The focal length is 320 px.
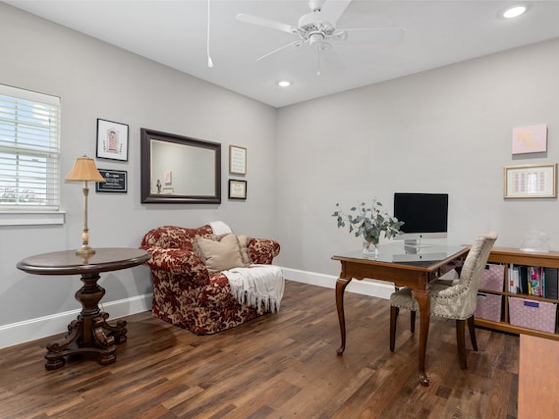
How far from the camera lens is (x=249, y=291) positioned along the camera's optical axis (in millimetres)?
3030

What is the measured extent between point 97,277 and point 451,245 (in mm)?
3341

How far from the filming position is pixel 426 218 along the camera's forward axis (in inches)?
126

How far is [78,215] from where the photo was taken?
9.52 ft

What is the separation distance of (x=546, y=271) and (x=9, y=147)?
465 cm

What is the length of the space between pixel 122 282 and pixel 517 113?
4351 millimetres

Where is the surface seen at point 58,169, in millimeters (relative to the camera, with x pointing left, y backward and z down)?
(1969, -2780, -359)

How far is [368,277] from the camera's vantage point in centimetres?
233

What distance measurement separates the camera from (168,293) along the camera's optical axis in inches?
121

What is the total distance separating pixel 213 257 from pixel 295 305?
3.90 feet

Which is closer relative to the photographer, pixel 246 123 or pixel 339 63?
pixel 339 63

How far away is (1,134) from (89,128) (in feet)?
2.21

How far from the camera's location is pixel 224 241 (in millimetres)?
3396

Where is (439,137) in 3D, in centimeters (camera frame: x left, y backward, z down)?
(-183, -366, -82)

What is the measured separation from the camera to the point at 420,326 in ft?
7.05

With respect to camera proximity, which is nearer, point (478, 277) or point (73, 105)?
point (478, 277)

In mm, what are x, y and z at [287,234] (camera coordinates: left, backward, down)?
(-122, -5034, 391)

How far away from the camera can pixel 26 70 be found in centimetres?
259

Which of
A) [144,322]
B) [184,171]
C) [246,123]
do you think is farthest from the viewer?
[246,123]

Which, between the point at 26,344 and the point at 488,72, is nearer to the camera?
the point at 26,344

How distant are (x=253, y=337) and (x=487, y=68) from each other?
142 inches

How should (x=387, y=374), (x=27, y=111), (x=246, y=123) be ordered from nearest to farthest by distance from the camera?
(x=387, y=374)
(x=27, y=111)
(x=246, y=123)

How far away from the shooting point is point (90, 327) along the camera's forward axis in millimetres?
2403
